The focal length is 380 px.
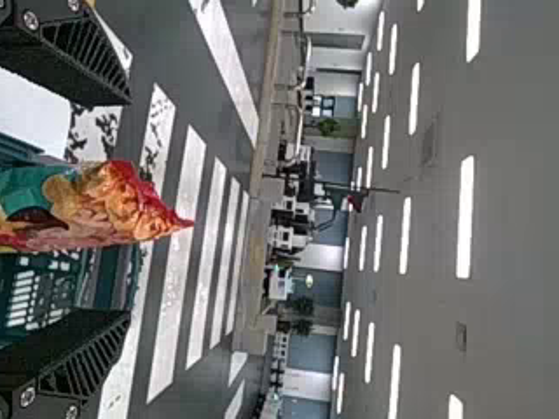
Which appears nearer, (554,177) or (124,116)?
(124,116)

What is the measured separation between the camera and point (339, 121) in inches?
627.38

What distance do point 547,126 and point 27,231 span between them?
3304 mm

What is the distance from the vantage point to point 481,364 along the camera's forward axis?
3325mm

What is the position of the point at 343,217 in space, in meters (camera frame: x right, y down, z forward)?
(2.661, 0.329, 15.980)

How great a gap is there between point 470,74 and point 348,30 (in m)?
10.397

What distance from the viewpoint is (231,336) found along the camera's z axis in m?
6.153

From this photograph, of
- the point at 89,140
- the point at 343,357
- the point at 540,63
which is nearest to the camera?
the point at 89,140

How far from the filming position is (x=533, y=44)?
119.51 inches

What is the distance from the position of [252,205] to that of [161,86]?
166.34 inches

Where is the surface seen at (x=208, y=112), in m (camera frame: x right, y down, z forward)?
(-0.697, -0.954, 3.704)

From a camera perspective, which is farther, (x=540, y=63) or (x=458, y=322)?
(x=458, y=322)

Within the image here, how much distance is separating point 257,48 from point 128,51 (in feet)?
13.228

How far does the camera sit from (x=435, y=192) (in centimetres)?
508.7

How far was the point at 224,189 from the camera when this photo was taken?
4.686 m

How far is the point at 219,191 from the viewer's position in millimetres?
4432

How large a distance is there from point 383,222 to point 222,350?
463.5 centimetres

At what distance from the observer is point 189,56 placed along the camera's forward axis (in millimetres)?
3017

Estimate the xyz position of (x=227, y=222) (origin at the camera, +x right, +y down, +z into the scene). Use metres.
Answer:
(-0.686, 0.174, 5.025)

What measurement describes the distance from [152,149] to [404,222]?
4.970m

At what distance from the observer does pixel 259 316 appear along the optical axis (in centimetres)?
785.0

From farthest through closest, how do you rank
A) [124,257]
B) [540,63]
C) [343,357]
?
[343,357]
[540,63]
[124,257]

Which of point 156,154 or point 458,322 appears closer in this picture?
point 156,154
